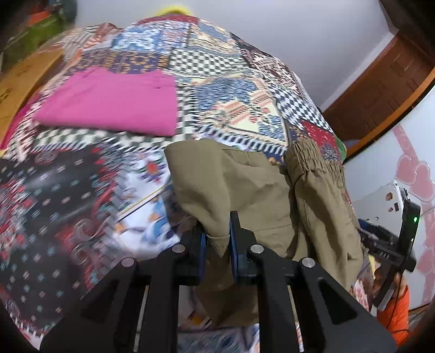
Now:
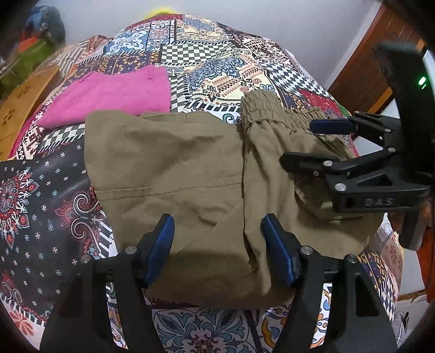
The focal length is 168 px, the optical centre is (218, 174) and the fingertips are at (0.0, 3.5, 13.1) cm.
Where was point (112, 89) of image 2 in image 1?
[116, 93]
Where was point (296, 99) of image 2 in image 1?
[299, 134]
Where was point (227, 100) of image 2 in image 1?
[236, 129]
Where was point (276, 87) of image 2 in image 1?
[282, 119]
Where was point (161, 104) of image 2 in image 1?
[167, 121]
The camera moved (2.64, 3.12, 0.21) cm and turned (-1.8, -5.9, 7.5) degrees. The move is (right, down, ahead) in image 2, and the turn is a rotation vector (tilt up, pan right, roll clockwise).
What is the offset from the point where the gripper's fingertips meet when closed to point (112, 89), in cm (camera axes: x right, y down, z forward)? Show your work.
Same point in image 1: (116, 93)
Lens distortion: too large to triangulate
Estimated depth ≈ 21.4 cm
Right of the camera ≈ -17.9 cm
Down from the camera ≈ -14.4 cm
Offset = (right, down, depth) − fingertips = (-17.9, -14.4, 21.4) − (0.0, 3.5, 13.1) = (-17.9, -17.9, 8.3) cm
Is that point where the fingertips would close? no
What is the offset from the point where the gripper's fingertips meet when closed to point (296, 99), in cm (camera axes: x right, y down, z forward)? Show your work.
Same point in image 1: (299, 134)
Lens distortion: too large to triangulate
Estimated depth ≈ 25.8 cm
Right of the camera ≈ 14.2 cm
Down from the camera ≈ -13.7 cm
Offset = (right, down, depth) − fingertips = (14.2, -13.7, 25.8) − (0.0, 3.5, 13.1) = (14.2, -17.2, 12.7) cm
Is that point where the fingertips would close? no
